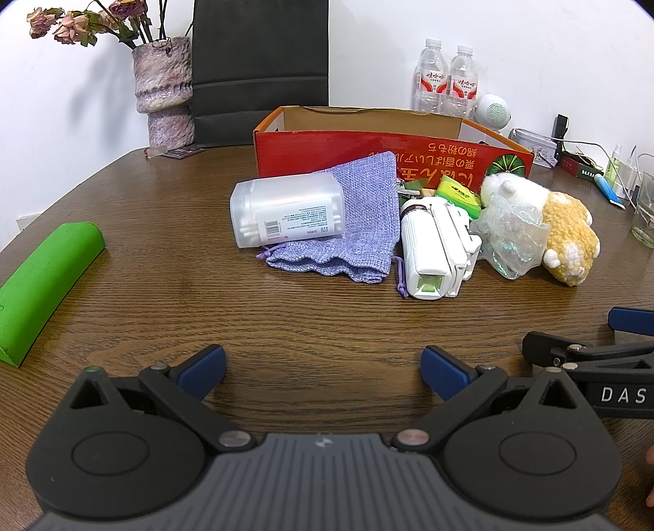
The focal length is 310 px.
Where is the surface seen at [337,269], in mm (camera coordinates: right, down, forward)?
(8, -4, 207)

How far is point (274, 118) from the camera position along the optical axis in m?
0.38

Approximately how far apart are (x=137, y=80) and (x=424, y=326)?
63.6cm

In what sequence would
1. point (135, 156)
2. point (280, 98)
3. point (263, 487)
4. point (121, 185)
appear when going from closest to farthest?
point (263, 487)
point (121, 185)
point (280, 98)
point (135, 156)

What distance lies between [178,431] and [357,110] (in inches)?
20.23

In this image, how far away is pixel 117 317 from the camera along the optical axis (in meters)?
0.17

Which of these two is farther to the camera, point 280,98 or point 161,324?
point 280,98

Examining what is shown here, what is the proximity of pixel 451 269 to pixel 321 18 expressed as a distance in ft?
1.56

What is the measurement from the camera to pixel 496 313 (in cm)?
18.2

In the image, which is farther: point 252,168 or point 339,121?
point 339,121

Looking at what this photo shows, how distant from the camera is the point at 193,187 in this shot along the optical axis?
0.35 meters

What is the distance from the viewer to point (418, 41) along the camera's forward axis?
0.47m

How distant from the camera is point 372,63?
0.51m

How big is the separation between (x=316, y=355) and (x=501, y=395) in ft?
0.33

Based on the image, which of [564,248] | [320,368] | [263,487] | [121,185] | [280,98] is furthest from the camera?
[280,98]

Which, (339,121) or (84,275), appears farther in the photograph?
(339,121)

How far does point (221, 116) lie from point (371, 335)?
49.9cm

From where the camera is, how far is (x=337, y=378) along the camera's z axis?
5.85 inches

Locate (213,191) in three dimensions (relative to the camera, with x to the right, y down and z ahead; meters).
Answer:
(-0.134, -0.099, 0.337)

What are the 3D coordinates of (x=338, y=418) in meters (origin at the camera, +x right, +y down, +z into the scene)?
(0.006, 0.066, 0.131)

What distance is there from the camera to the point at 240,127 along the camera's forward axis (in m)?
0.49

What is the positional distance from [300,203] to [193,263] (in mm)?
95

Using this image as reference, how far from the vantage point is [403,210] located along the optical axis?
24.4 centimetres
